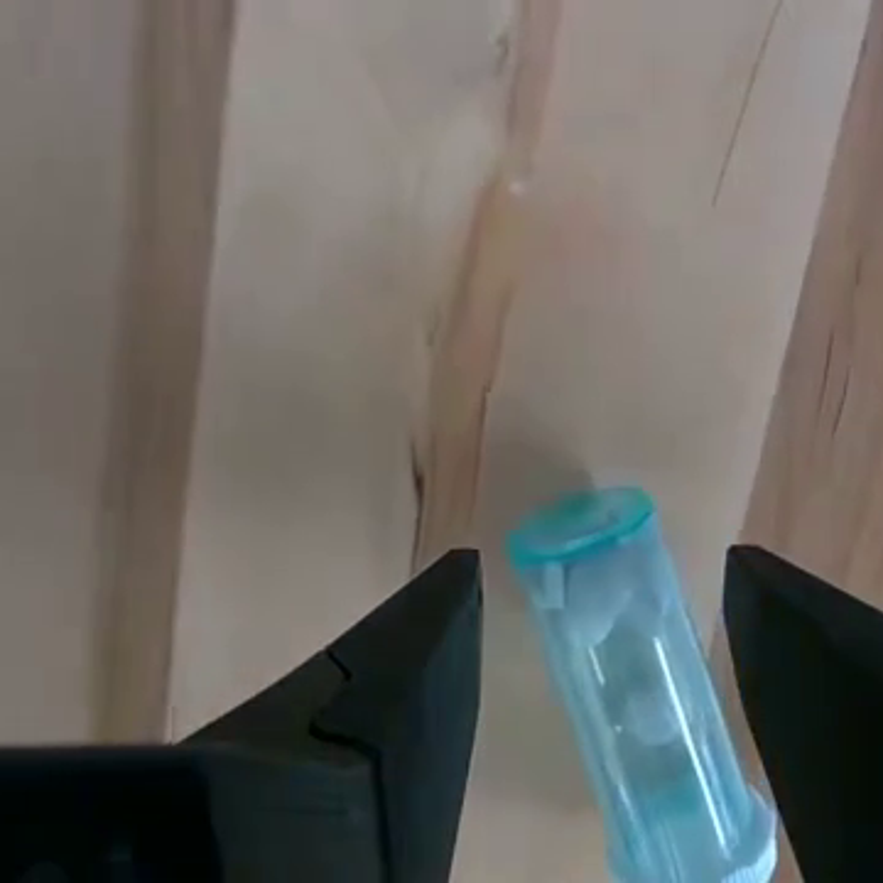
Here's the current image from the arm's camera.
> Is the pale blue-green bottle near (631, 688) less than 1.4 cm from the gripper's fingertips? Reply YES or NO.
NO
